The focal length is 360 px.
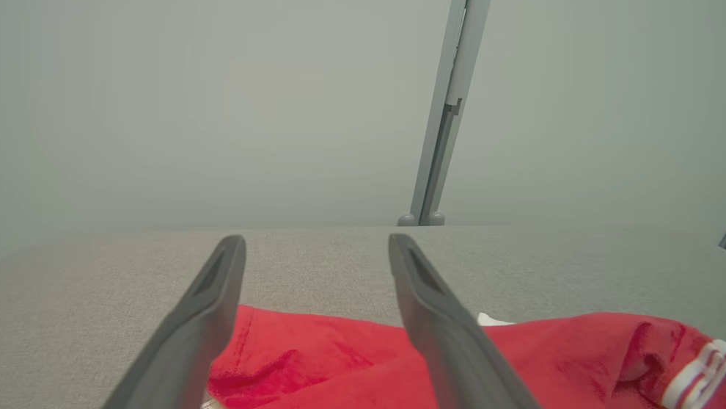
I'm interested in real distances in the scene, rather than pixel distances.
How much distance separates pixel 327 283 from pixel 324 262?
0.043 metres

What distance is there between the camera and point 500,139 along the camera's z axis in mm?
827

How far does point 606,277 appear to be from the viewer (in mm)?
453

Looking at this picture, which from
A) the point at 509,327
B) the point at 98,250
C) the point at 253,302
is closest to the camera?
the point at 509,327

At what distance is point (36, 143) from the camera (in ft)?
1.902

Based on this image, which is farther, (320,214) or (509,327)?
(320,214)

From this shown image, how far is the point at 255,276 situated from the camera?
38.0 centimetres

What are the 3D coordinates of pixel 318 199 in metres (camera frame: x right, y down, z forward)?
(-0.098, -0.011, 0.782)

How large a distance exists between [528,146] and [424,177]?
24.2cm

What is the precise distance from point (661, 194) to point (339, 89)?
902 mm

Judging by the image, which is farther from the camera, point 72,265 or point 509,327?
point 72,265

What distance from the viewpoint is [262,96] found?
656 millimetres

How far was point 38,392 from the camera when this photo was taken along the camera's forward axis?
230 millimetres

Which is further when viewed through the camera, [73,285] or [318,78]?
[318,78]

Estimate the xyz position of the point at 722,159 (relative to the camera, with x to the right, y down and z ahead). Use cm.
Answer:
(92.6, -11.6, 99.0)

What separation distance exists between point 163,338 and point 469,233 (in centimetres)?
50.8

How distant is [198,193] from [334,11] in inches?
16.81

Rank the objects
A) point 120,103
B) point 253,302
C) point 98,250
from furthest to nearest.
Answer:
point 120,103 → point 98,250 → point 253,302

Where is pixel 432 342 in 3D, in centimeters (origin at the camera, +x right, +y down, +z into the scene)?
(1.4, 2.9, 7.6)

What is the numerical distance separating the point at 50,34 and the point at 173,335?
71.3 cm

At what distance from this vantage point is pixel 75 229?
2.173ft

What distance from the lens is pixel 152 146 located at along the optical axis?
64.0 cm

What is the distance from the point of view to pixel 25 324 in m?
0.286
